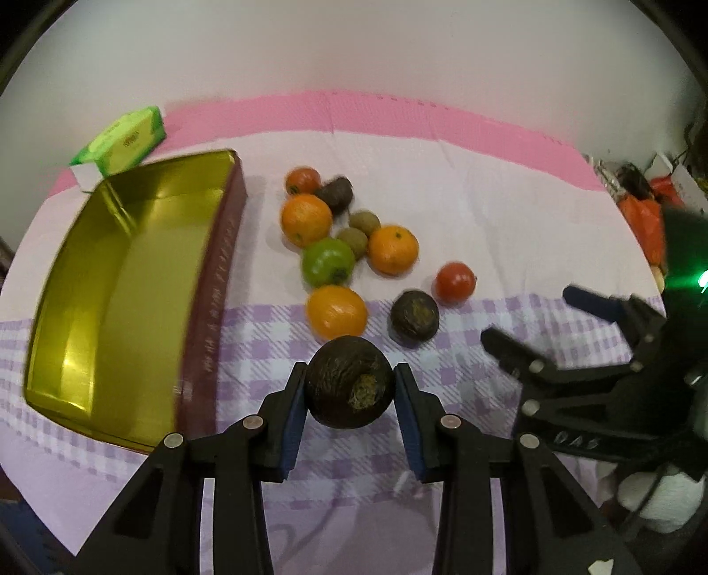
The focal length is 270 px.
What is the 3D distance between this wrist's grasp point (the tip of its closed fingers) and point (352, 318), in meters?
0.04

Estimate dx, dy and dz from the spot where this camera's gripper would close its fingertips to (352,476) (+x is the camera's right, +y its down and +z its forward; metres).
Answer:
(0.000, 0.072, 0.011)

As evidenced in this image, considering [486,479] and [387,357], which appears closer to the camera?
[486,479]

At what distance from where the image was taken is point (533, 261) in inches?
9.44

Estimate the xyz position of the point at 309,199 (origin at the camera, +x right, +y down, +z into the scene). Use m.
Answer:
(-0.031, -0.074, 0.188)

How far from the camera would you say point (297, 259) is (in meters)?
0.21

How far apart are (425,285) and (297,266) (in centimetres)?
10.1

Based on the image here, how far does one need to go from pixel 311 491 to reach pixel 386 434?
59 millimetres

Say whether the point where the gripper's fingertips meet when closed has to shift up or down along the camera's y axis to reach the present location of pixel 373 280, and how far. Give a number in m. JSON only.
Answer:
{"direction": "up", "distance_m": 0.050}

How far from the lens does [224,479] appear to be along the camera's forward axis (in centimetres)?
5.2

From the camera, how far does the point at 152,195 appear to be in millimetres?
210

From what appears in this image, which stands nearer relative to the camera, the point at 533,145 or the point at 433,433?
the point at 433,433

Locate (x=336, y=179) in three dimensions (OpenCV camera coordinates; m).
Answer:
(-0.013, -0.102, 0.213)

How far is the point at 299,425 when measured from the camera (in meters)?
0.09

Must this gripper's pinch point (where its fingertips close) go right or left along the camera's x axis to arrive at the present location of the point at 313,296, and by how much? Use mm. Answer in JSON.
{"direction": "left", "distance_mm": 23}

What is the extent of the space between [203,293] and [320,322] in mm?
71

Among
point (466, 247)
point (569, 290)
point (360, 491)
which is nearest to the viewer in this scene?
point (360, 491)

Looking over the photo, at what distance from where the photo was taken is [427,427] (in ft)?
0.25

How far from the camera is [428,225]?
24.1cm

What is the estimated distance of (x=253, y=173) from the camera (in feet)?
0.83

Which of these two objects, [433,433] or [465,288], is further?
[465,288]

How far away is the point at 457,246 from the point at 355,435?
0.592 feet

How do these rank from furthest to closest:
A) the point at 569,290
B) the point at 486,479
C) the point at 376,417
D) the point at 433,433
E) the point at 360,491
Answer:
the point at 569,290, the point at 360,491, the point at 376,417, the point at 433,433, the point at 486,479

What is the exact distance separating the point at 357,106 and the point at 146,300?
0.39m

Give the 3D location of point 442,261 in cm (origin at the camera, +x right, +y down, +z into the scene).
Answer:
(7.7, -3.4, 22.3)

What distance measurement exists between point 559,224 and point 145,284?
47.5cm

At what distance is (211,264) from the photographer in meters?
0.15
